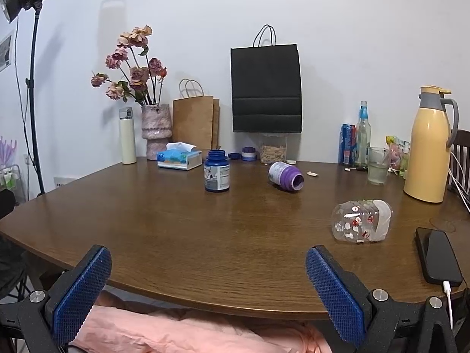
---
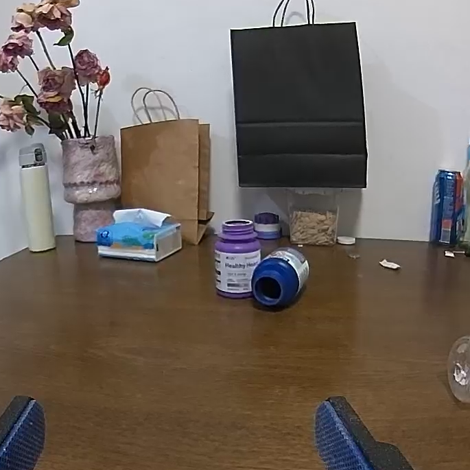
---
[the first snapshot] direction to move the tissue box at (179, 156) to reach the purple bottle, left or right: right
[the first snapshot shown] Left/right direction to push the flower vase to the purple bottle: right.
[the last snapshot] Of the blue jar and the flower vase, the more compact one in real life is the blue jar.
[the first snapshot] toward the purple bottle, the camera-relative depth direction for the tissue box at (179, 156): closer
